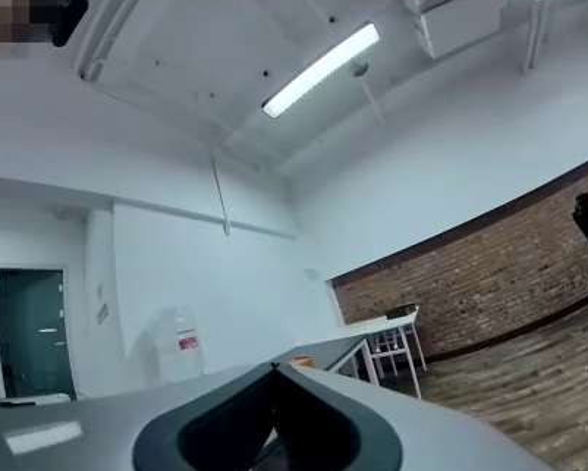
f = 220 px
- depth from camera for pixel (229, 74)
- 1.870 m
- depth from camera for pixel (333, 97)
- 2.316 m
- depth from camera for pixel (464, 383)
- 1.347 m
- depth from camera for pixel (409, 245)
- 2.263 m
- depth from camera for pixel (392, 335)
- 1.702 m
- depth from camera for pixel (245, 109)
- 2.268 m
